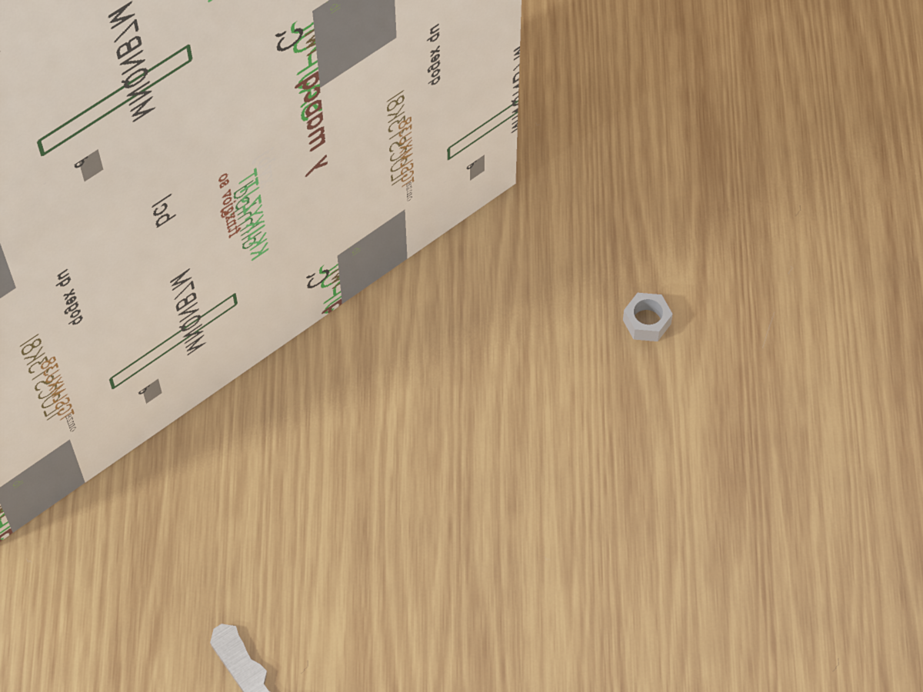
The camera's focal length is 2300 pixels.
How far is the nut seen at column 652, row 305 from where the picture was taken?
70.7 centimetres
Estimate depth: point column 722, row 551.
67.2 centimetres
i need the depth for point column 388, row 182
67.2 centimetres
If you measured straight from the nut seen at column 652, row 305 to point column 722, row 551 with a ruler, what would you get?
8.2 centimetres
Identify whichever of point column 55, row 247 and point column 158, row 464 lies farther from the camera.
Point column 158, row 464
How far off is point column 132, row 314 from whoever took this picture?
62.8 centimetres
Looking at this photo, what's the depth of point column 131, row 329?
63.4 centimetres
